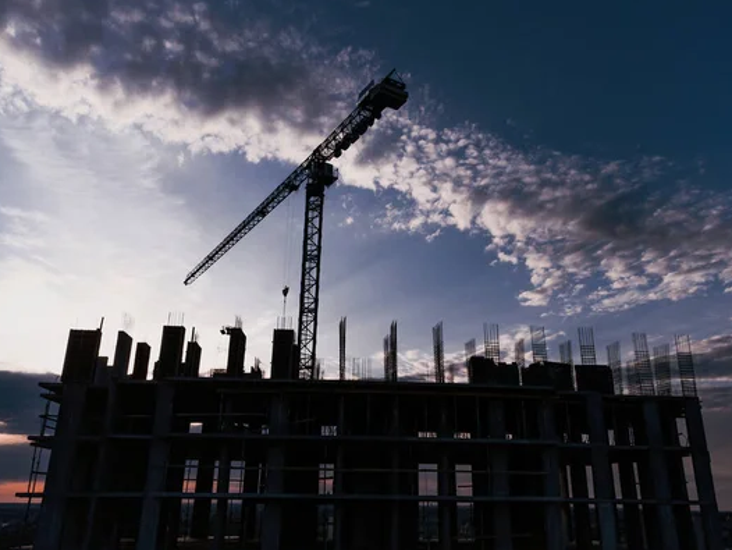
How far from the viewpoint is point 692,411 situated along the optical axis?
3102cm

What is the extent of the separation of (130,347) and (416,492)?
686 inches

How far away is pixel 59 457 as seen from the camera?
27.2 metres

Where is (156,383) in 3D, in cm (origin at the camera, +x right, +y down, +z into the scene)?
(-1026, 532, 2861)

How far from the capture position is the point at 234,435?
26822 mm

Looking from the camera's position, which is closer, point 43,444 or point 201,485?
point 43,444

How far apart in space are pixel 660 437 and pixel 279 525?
1975 centimetres

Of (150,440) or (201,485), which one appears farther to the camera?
(201,485)

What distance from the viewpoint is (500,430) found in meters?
28.0

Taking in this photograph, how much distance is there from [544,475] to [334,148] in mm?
36364

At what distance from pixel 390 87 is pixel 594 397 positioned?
30.4 m

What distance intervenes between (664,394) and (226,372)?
24.4 metres

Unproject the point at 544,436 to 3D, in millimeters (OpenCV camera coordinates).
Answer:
(8735, 7875, 28010)

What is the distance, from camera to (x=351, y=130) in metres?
51.9

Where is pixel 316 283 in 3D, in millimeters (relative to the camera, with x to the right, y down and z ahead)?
(-4668, 782, 54912)

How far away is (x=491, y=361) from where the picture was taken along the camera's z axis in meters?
30.4

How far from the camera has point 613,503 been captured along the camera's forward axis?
27716 mm

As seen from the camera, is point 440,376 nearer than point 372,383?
No

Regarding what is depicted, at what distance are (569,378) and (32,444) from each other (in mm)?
27762

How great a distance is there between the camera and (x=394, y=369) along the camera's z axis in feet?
110

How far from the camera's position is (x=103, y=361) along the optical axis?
3046 cm
